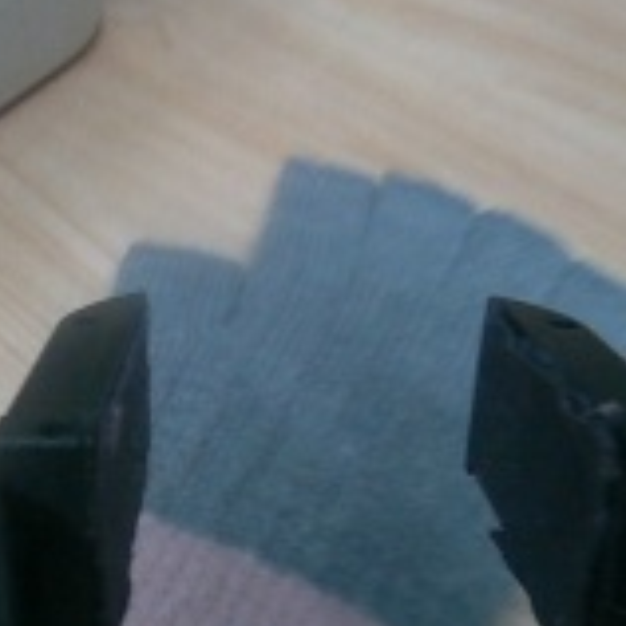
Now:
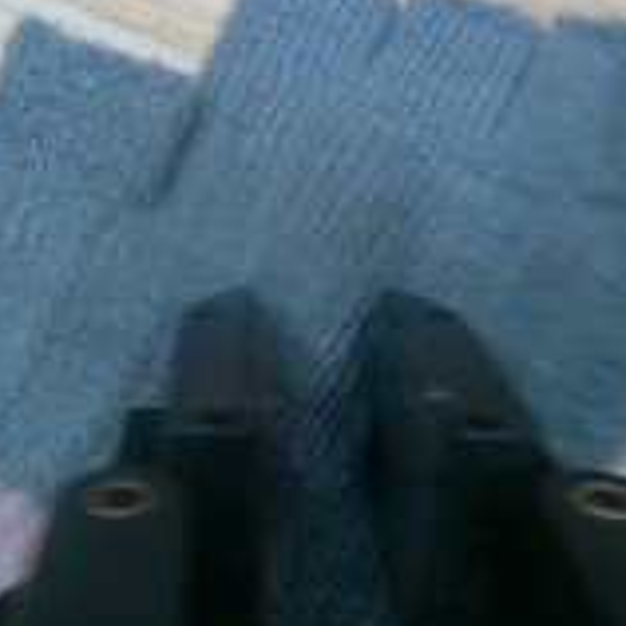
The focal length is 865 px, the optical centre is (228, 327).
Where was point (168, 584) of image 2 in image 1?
on the gripper
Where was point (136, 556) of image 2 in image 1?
on the gripper
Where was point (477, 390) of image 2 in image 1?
on the gripper
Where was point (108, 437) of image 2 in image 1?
moved
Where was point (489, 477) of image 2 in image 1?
on the gripper
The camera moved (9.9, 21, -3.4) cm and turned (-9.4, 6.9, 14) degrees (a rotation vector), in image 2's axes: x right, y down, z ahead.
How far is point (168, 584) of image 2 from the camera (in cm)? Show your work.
Match in image 1: it moves with the camera, so can't triangulate
Depth by eye ≈ 5.9 cm
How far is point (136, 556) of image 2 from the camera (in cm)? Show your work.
Match in image 1: it moves with the camera, so can't triangulate
Depth by eye ≈ 6.2 cm
